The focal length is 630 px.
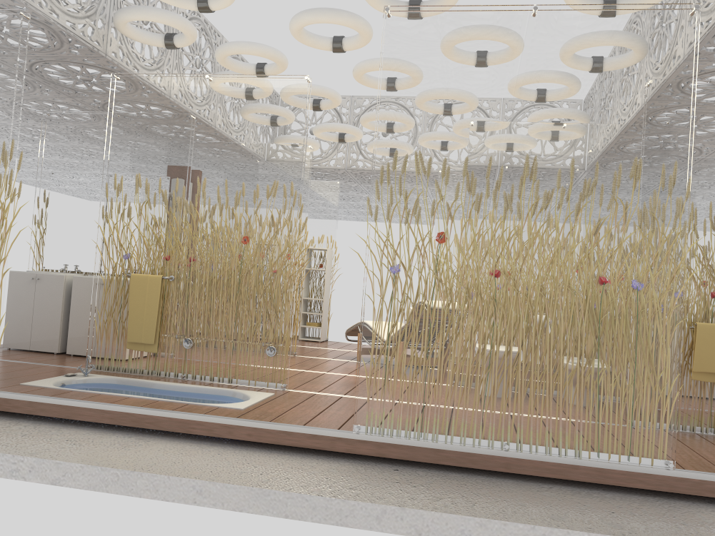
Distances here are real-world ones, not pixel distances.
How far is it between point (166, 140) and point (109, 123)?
1.86ft

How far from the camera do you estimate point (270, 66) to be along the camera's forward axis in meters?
6.45

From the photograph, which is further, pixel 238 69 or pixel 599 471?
pixel 238 69

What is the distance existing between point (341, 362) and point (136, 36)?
406 centimetres

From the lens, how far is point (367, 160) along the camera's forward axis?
33.8 feet

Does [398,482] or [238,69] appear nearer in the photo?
[398,482]

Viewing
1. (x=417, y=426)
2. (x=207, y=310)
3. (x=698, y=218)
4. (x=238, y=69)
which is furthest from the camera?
(x=238, y=69)

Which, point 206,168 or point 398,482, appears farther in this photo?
point 206,168

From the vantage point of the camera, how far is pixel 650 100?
357 centimetres

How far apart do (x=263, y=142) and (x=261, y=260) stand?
993mm

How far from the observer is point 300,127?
5243 millimetres

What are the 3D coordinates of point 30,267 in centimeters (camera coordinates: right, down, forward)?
(-363, -1, 704)

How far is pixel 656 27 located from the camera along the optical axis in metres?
3.58

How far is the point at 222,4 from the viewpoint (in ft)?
16.2

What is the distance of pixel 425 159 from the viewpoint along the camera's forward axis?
3.78 metres

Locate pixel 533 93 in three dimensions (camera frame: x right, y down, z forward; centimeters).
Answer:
(102, -102, 369)

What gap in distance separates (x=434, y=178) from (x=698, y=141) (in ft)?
7.52

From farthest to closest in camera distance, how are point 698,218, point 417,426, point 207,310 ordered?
point 207,310
point 698,218
point 417,426

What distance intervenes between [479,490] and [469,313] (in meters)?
0.98

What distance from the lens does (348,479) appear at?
3.42 meters

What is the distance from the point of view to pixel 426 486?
3.41 metres

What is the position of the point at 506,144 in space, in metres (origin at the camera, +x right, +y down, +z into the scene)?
(0.87, -0.72, 3.70)

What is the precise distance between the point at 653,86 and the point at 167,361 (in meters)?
4.15
